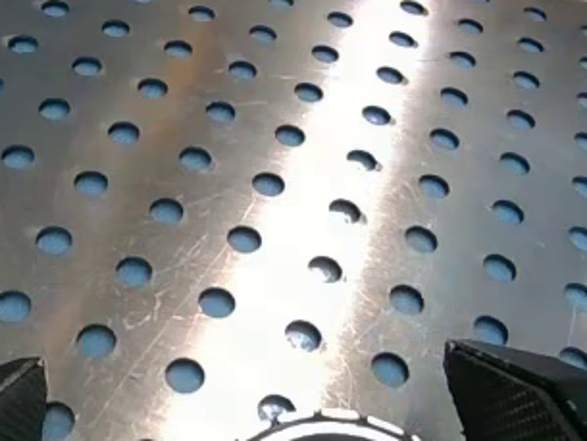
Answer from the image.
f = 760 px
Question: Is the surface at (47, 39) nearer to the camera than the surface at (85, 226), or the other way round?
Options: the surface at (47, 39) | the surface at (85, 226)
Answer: the surface at (85, 226)

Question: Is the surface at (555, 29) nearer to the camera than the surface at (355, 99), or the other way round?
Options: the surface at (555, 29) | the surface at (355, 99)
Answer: the surface at (355, 99)

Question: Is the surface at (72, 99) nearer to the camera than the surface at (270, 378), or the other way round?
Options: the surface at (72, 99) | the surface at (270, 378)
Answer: the surface at (270, 378)

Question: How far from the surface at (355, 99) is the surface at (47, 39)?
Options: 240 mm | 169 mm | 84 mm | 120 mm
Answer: 84 mm

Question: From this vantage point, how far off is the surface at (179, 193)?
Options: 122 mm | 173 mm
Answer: 173 mm

